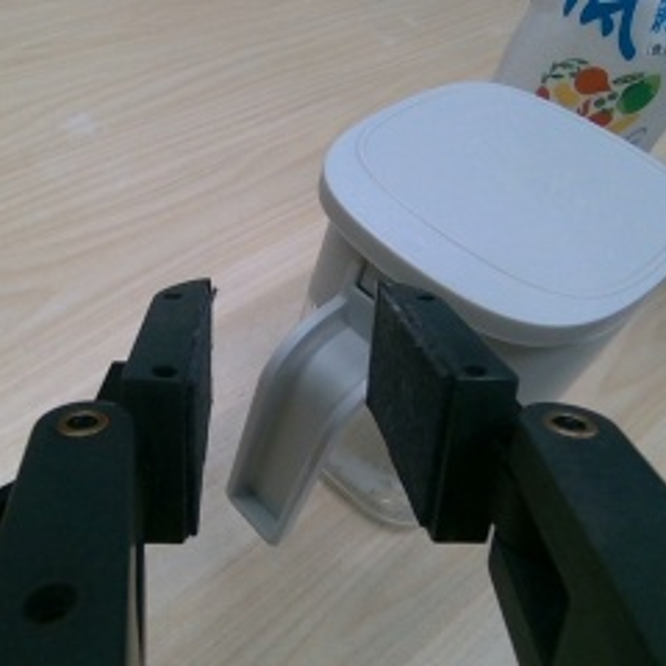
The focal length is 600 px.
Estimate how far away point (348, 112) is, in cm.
36.9
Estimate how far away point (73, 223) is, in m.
0.278
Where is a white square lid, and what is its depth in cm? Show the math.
Location: (489, 198)
Edge pixels: (365, 120), (646, 293)
Span in the image = √((646 - 365)² + (293 - 120)²) = 330 px
True span ≈ 7.3 cm
Depth = focal length · true span / span in the image = 600 · 7.3 / 330 = 13.3 cm
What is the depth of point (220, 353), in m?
0.241
